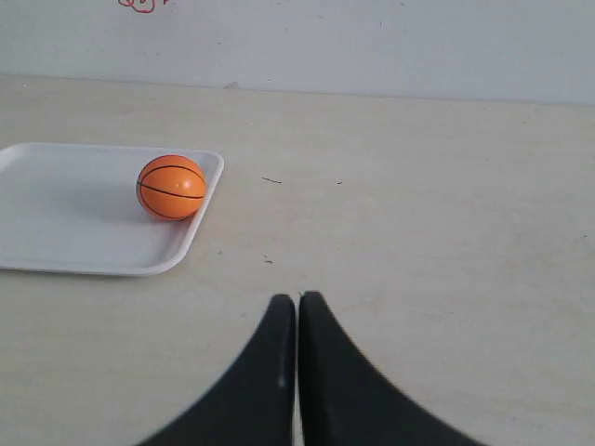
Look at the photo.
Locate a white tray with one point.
(56, 214)
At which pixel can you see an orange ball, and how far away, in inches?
(171, 187), 15.4 in
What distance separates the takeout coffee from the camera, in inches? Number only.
not visible
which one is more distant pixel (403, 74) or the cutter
cutter not found
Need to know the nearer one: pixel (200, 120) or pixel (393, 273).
pixel (393, 273)
